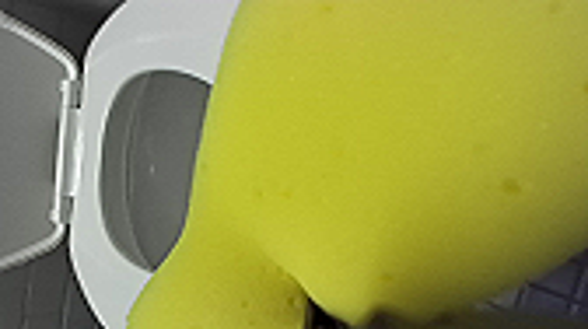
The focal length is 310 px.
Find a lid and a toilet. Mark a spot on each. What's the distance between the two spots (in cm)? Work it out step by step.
Lid: at (40, 110), depth: about 42.7 cm
Toilet: at (99, 124), depth: about 40.7 cm
Difference across the image: about 10.0 cm
Depth difference = 42.7 - 40.7 = 2.0 cm
Straight-line distance = sqrt(difference across the image^2 + depth difference^2) = sqrt(10.0^2 + 2.0^2) = 10.2 cm
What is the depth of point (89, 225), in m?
0.405
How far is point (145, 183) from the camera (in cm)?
45.7
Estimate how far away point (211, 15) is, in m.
0.273
